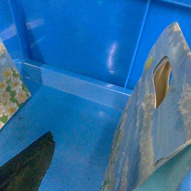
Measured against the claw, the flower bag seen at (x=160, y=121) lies right.
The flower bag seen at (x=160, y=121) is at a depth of 8.6cm.
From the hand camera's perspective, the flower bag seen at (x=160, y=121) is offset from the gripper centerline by 1.8cm up.
